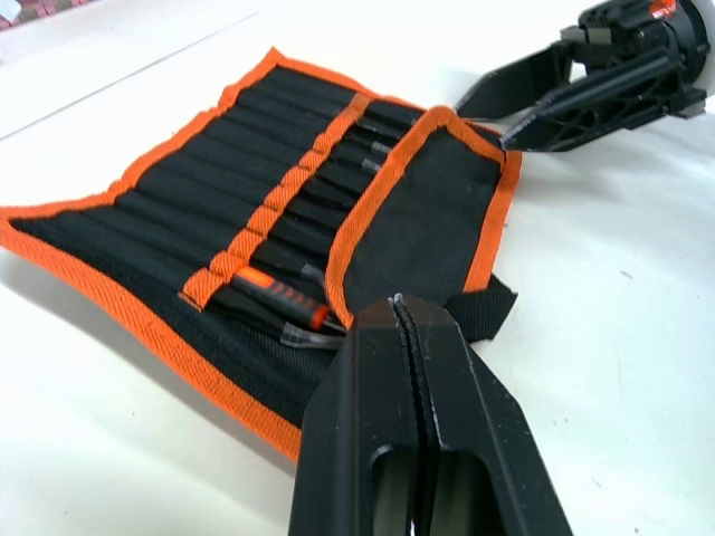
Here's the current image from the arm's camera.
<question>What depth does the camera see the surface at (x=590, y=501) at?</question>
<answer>Close to 135 mm.</answer>
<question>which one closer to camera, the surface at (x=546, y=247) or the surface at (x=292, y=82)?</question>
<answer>It's the surface at (x=546, y=247).</answer>
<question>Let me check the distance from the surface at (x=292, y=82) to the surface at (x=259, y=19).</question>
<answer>Just about 122 mm.</answer>
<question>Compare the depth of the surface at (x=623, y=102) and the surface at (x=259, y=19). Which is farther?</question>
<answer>Farther: the surface at (x=259, y=19)</answer>
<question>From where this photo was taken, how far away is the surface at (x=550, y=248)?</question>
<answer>I'd say 201 mm.</answer>
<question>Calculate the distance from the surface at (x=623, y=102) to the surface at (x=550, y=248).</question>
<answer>Around 75 mm.</answer>
